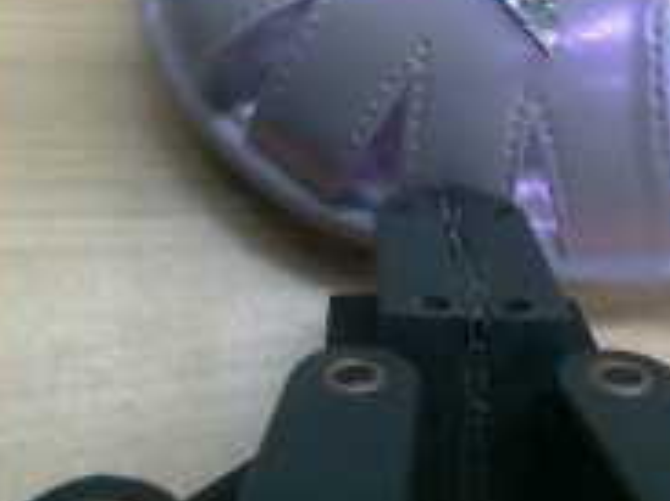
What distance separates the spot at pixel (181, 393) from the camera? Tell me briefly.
11.5 cm or so.
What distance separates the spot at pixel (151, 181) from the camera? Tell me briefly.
12.6 cm or so.
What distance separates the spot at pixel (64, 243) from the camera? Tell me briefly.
12.1 cm or so.
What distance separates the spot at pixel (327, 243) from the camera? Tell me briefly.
12.7 cm or so.
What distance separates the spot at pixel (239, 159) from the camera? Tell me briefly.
12.0 cm or so.
